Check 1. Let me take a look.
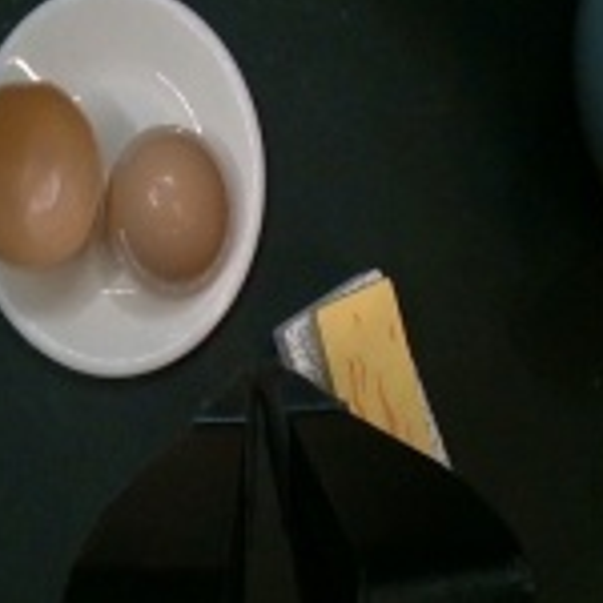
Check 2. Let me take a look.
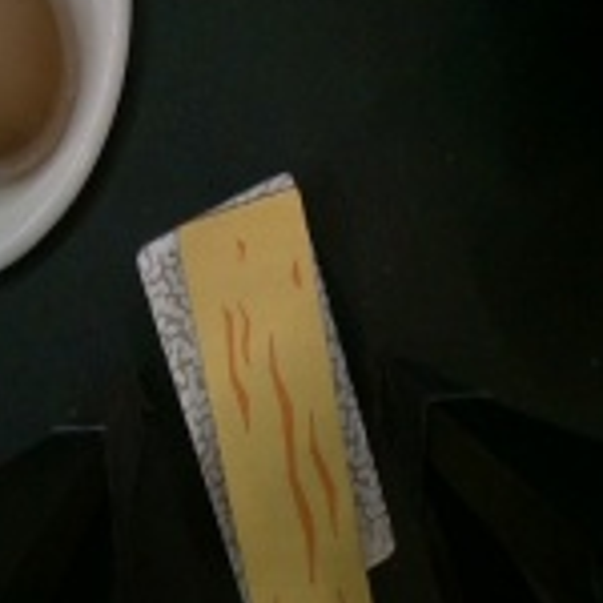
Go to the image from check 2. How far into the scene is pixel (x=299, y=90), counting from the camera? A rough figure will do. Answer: 0.14 m
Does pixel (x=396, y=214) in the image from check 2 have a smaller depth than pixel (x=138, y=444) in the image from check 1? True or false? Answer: true
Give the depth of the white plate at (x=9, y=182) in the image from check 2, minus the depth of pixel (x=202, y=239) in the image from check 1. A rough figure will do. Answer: -0.05 m
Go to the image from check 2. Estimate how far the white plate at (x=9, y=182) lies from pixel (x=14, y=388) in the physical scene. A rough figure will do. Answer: 0.03 m
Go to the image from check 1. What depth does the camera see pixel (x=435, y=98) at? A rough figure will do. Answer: 0.22 m
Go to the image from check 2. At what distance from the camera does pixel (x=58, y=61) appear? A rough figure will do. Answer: 0.12 m
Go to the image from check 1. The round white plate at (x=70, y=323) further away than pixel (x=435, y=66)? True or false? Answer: false
